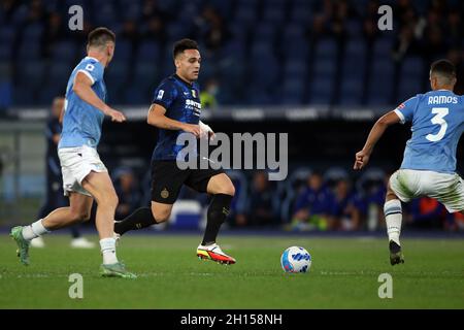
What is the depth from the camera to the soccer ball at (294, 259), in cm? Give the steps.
Opposite edges: (280, 259), (311, 259)
Real size across the line of sight ≈ 33.3 cm
Size in the image = 311 - 280 = 31 px
Focal length ≈ 1010 px
Distance from the camera = focal length * real size / size in the image = 1010 * 33.3 / 31 = 1084.9 cm
